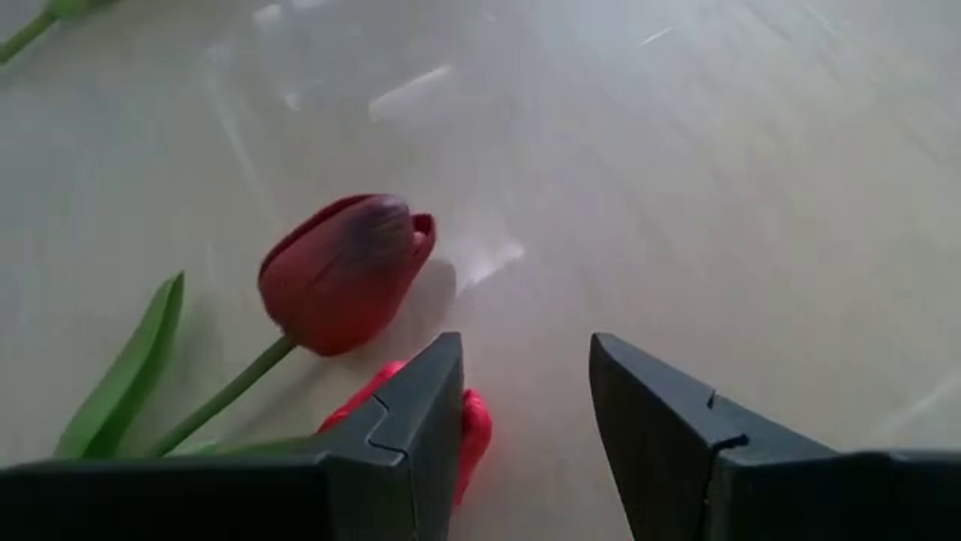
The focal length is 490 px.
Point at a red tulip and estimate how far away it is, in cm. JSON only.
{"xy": [338, 271], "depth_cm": 11.0}
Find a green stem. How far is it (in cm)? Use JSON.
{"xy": [182, 433], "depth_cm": 12.5}
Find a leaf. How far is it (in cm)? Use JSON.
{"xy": [105, 415], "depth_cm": 12.3}
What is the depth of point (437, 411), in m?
0.072
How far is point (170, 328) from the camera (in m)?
0.139
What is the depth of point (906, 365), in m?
0.124
